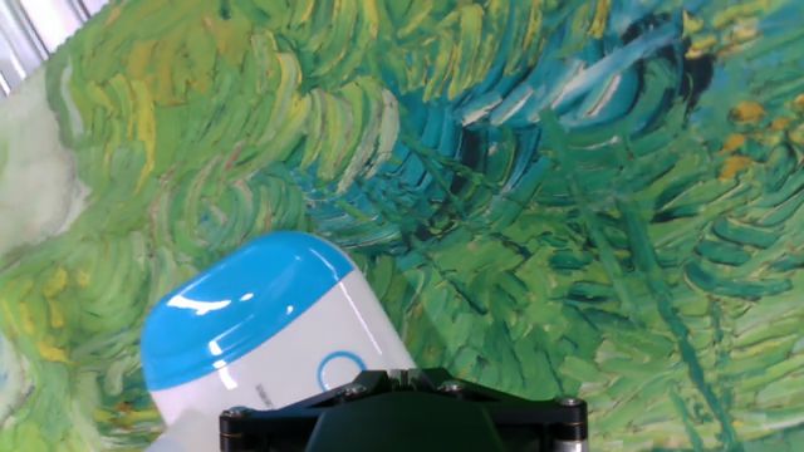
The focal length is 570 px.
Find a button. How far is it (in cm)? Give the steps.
Pixel: (342, 365)
Opposite edges: (318, 375), (361, 360)
Span in the image = sqrt((361 - 318)^2 + (375 - 360)^2) = 46 px
Actual span ≈ 2.5 cm
Distance = focal length * actual span / span in the image = 570 * 2.5 / 46 = 31.0 cm
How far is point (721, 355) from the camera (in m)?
0.267
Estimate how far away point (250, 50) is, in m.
0.311
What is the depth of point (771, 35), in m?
0.242
